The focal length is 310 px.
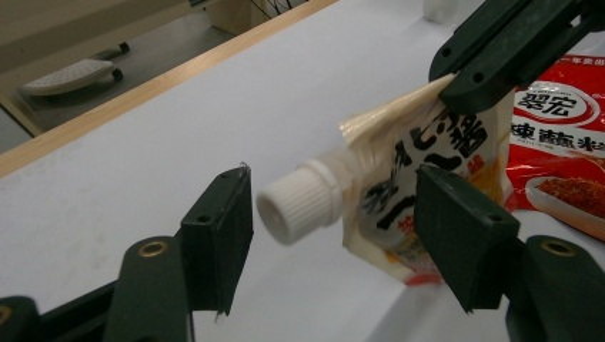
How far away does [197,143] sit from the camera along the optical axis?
12.80 inches

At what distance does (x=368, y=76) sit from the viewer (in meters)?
0.374

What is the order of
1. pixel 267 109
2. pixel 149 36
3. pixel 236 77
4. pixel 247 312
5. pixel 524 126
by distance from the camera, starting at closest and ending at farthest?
1. pixel 247 312
2. pixel 524 126
3. pixel 267 109
4. pixel 236 77
5. pixel 149 36

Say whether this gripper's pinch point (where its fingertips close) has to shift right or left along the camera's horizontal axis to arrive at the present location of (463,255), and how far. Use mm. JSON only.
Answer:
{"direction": "right", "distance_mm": 29}

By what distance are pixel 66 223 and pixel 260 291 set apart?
193mm

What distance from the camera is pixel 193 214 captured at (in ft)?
0.242

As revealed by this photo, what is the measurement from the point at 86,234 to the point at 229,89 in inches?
8.75

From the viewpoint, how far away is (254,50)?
45.1 centimetres

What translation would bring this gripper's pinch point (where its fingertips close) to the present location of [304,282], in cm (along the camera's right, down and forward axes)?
(-0.9, 7.1, 10.1)

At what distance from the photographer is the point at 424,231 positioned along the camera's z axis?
3.69 inches

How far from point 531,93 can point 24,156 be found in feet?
1.850

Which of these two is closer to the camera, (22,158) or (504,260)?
(504,260)

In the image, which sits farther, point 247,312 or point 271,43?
point 271,43

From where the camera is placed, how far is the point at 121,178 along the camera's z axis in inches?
11.87

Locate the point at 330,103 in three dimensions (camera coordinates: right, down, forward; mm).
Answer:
(32, -75, 346)

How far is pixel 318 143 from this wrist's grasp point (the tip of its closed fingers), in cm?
19.6

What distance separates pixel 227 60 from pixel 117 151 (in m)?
0.197

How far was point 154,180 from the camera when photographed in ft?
0.969

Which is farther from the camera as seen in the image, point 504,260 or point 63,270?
point 63,270

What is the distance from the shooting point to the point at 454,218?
79 millimetres

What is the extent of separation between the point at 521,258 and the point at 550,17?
71 millimetres

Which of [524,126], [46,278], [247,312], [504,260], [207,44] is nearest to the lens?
[504,260]

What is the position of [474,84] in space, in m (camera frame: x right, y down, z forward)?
(0.057, -0.028, 0.102)

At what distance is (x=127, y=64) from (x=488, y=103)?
2028mm

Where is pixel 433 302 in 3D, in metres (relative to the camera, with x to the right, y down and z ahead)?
(0.084, 0.085, 0.195)

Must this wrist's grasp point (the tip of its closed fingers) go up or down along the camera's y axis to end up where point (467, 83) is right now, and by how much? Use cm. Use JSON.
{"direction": "up", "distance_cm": 3.6}

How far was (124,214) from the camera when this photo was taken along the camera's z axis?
0.889 ft
